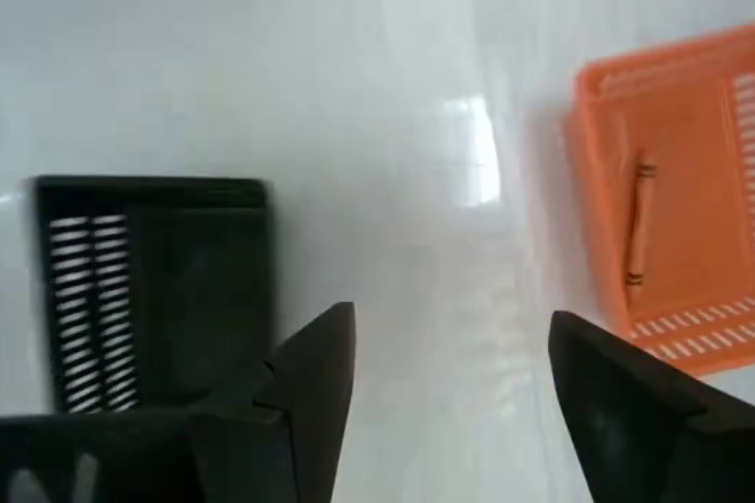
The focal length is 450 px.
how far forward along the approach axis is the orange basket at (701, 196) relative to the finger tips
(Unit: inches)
5.9 inches
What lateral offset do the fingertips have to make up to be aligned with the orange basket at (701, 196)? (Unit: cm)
15.1 centimetres to the right
